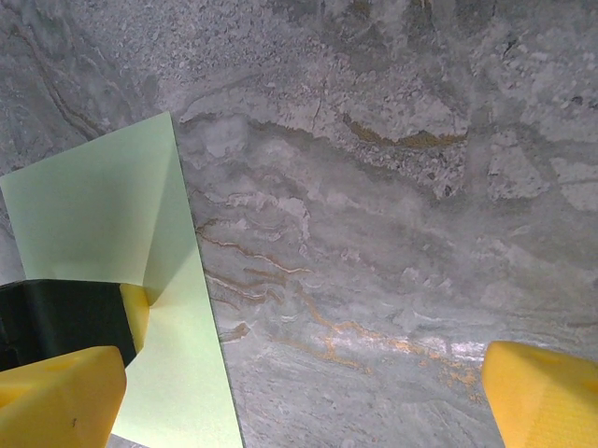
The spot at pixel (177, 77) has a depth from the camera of 16 centimeters.
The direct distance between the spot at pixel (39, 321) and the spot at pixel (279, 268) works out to 10 centimeters.
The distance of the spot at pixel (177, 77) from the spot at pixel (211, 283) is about 10 centimeters.
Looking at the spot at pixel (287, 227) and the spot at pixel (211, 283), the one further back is the spot at pixel (211, 283).
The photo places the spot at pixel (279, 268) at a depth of 15 centimeters.
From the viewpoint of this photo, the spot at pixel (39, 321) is 14 centimeters away.
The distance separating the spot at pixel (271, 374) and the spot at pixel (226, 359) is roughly 3 centimeters.
